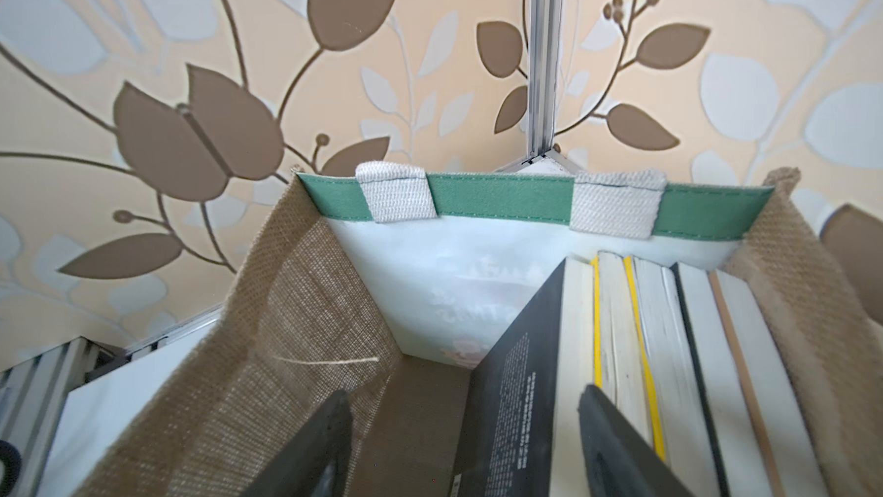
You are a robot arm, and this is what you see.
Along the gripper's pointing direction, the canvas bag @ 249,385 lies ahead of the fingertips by 0.05 m.
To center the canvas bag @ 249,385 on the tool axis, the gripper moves 0.11 m to the left and 0.06 m down.
